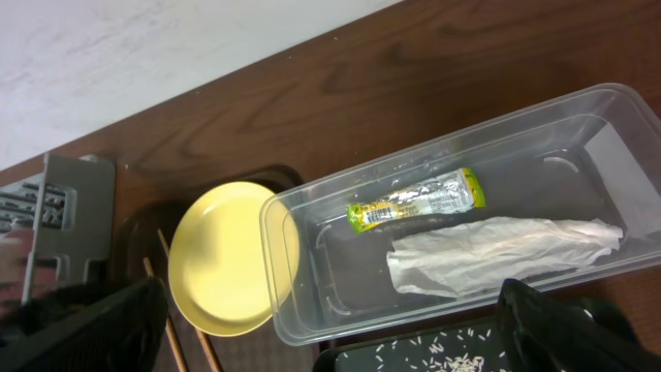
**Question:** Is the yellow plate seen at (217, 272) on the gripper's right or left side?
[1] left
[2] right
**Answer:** 1

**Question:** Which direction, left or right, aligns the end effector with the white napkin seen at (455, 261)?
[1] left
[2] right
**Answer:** 2

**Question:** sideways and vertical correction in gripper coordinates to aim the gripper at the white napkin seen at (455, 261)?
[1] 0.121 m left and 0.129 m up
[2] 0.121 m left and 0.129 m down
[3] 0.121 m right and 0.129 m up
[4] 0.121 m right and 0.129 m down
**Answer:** 4

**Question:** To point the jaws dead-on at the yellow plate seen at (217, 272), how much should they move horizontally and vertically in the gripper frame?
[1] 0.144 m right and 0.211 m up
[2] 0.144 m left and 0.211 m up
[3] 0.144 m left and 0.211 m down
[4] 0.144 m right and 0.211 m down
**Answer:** 3

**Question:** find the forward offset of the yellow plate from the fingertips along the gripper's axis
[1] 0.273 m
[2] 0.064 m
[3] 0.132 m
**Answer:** 1

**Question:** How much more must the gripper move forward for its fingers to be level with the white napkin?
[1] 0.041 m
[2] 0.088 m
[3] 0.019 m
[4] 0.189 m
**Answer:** 4

